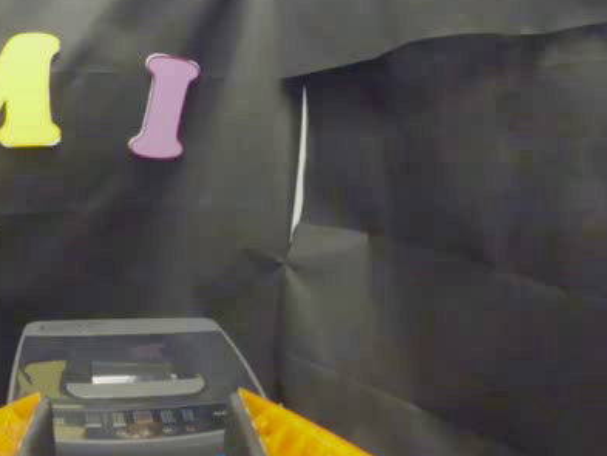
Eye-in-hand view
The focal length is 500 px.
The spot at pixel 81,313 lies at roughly 1198 millimetres from the camera.
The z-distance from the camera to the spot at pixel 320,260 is 1222 millimetres.
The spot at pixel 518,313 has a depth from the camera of 775 millimetres.
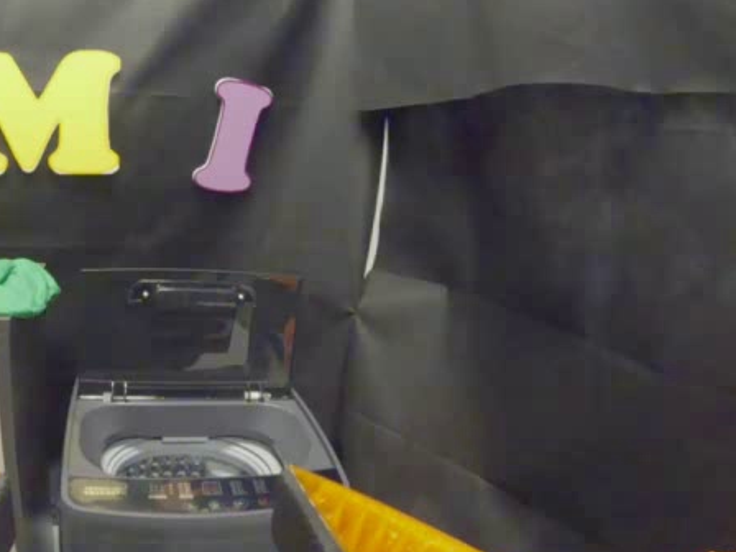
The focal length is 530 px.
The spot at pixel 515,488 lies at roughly 902 millimetres from the camera.
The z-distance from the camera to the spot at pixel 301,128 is 1208 millimetres.
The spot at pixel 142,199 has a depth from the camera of 1063 millimetres.
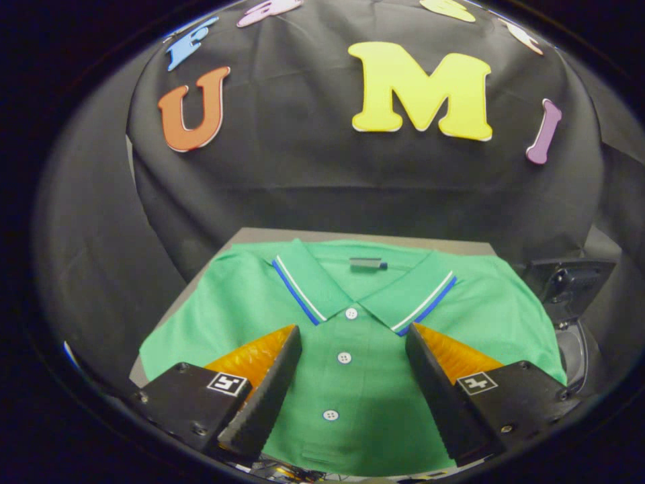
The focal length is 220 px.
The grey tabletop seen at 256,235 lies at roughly 306 millimetres from the camera.
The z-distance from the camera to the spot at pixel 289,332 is 137 millimetres.
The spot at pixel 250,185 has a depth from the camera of 592 millimetres.
